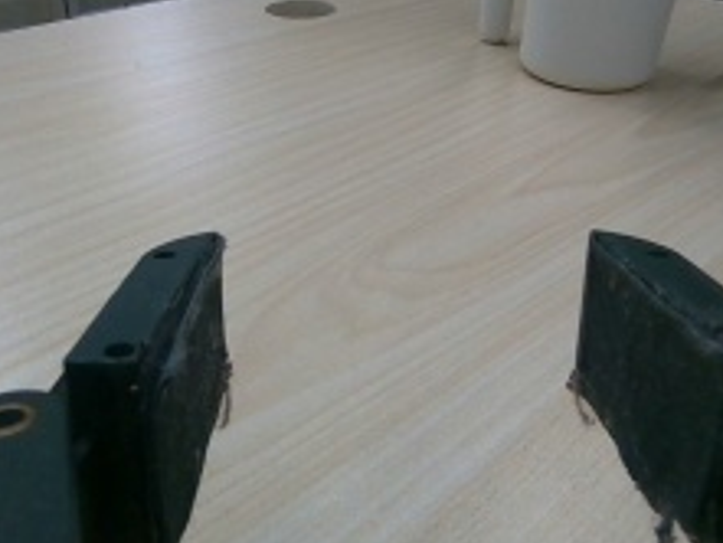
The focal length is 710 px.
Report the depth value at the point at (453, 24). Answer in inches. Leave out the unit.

17.6

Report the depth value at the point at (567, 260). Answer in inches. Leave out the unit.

9.2

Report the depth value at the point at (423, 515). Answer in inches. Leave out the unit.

6.0

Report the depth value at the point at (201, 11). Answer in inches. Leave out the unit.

18.2

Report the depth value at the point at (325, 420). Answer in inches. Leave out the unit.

6.8

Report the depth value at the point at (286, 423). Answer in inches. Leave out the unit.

6.8

